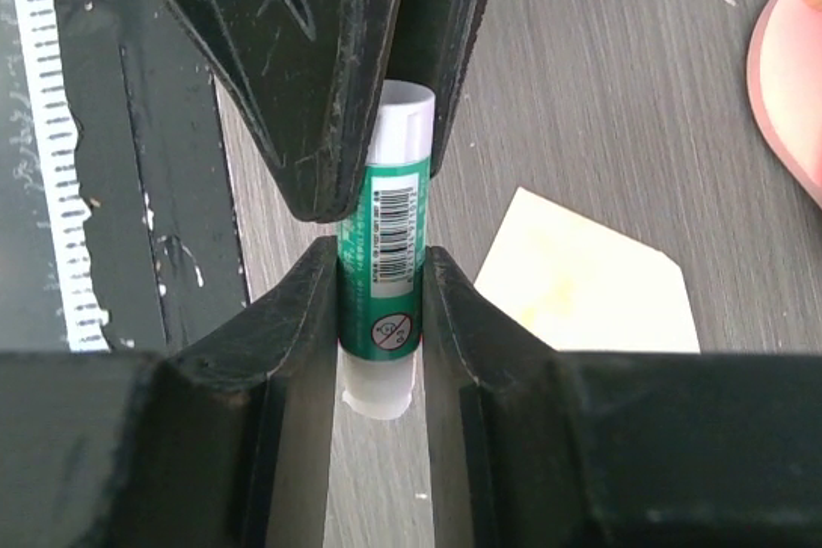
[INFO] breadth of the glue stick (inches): 0.7
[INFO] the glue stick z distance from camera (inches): 4.7
